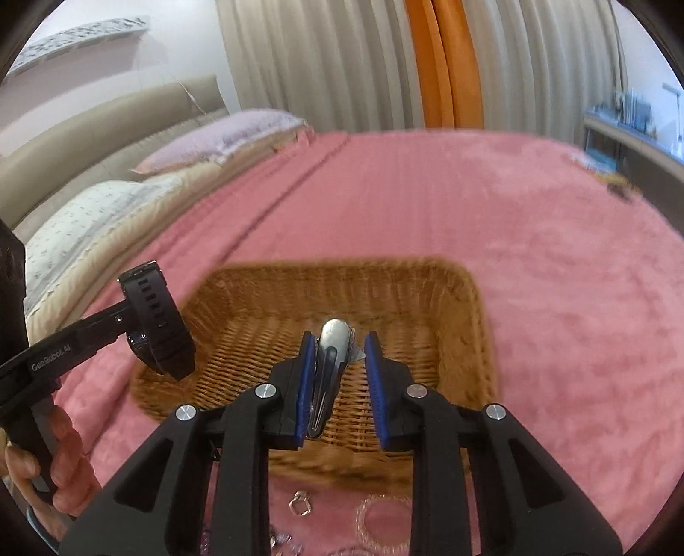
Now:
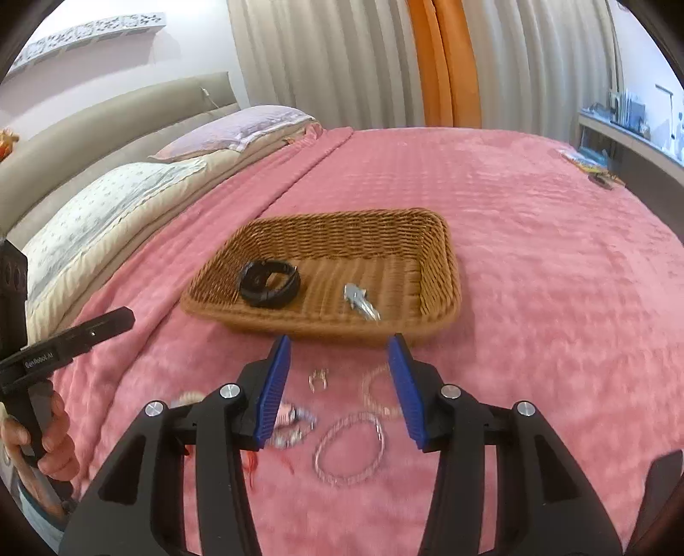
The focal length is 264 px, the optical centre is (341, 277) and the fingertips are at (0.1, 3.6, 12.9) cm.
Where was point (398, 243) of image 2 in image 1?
[407, 304]
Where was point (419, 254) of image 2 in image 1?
[434, 320]
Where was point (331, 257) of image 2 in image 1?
[319, 320]
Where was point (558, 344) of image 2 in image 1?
[597, 440]
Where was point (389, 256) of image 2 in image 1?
[394, 323]
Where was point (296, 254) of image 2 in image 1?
[274, 312]
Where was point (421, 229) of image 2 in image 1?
[440, 288]
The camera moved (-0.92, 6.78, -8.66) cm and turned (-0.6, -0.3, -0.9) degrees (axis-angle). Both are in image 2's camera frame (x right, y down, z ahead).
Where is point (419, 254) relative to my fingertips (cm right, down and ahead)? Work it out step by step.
Same point in image 1: (434, 320)
Lens distortion: small
With the camera's turn undone = (434, 320) rotated by (0.6, 0.3, 0.9) degrees = (435, 319)
Parallax in y = 319 − 254 = 65 px
Pixels from centre = 319 − 277 = 42 px
Depth = (focal length × move down − pixels from centre × move ahead) ÷ parallax = (264 × 6.78 − 42 × (-8.66)) ÷ 65 = (1789.92 − (-363.72)) ÷ 65 = 2153.64 ÷ 65 = 33.1 cm
Right of the camera ≈ 10.1 cm
Down from the camera ≈ -3.0 cm
From the fingertips = (right, down, depth) − fingertips = (10.1, -3.0, 33.1) − (0.1, 3.6, 12.9) = (10.0, -6.6, 20.2) cm
Between the fingers? no
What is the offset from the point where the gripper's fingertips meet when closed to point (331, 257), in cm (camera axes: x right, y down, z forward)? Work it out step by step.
Same point in image 1: (319, 320)
Lens distortion: small
With the camera's turn undone = (319, 320) rotated by (0.6, 0.3, 0.9) degrees = (320, 317)
Parallax in y = 317 − 257 = 60 px
Pixels from centre = 317 − 277 = 40 px
Depth = (focal length × move down − pixels from centre × move ahead) ÷ parallax = (264 × 6.78 − 40 × (-8.66)) ÷ 60 = (1789.92 − (-346.4)) ÷ 60 = 2136.32 ÷ 60 = 35.6 cm
Right of the camera = (x − centre x) × depth ÷ focal length = (331 − 341) × 35.6 ÷ 264 = -1.3 cm
Down from the camera = (y − centre y) × depth ÷ focal length = (257 − 277) × 35.6 ÷ 264 = -2.7 cm
From the fingertips = (right, down, depth) − fingertips = (-1.3, -2.7, 35.6) − (0.1, 3.6, 12.9) = (-1.4, -6.3, 22.7) cm
Between the fingers? no
